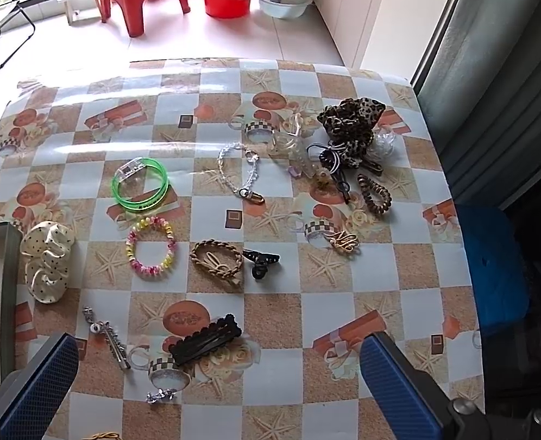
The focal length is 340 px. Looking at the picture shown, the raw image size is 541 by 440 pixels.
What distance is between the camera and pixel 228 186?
1.430 ft

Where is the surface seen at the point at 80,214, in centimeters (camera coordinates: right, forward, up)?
(-25.2, 39.4, 1.0)

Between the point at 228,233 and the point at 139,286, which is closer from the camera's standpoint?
the point at 139,286

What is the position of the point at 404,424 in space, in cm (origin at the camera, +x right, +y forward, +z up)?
(4.1, 7.8, -5.7)

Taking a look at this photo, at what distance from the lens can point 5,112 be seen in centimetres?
46.2

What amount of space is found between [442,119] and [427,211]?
198mm

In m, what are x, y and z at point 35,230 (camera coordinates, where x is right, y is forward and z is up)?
(-0.280, 0.330, -0.009)

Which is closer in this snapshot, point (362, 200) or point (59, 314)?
point (59, 314)

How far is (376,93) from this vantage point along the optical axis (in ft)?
1.793

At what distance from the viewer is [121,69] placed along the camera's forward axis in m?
0.514

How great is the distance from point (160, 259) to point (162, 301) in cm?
5.2

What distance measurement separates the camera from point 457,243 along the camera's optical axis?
0.441 meters

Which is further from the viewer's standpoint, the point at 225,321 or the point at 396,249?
the point at 396,249

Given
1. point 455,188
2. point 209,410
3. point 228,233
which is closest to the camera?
point 209,410

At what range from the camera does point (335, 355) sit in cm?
35.4

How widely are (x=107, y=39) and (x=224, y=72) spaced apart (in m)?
1.394

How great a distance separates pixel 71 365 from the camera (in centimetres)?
9.6

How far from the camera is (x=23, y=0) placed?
1396 millimetres

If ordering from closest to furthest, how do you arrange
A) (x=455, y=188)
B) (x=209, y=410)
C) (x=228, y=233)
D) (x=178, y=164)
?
(x=209, y=410)
(x=228, y=233)
(x=178, y=164)
(x=455, y=188)

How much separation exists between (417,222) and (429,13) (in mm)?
424

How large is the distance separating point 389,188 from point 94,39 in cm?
173.9

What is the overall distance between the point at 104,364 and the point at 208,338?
0.125m

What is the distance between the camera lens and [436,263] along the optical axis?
42.1 centimetres
